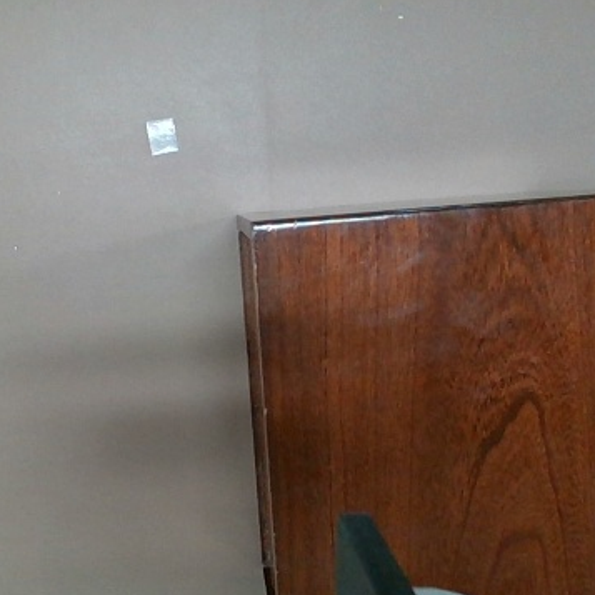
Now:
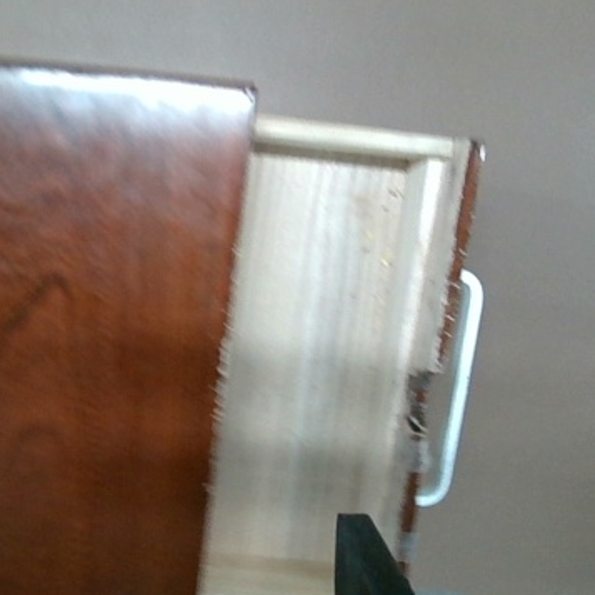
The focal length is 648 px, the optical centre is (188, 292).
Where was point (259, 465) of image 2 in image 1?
out of view
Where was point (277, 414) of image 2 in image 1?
out of view
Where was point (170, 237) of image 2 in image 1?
out of view
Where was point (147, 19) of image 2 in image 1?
[423, 109]
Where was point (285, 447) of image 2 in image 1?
out of view
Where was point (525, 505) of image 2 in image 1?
out of view
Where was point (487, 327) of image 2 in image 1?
out of view
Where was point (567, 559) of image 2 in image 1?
out of view
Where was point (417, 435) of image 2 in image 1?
out of view
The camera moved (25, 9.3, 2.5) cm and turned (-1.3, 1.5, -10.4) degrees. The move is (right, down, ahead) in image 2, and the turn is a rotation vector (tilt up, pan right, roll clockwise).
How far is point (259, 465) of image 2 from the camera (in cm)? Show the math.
In image 1: out of view, so can't triangulate
Estimated depth: about 46.9 cm
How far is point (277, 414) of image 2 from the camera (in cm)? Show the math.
In image 1: out of view, so can't triangulate
Estimated depth: about 46.3 cm
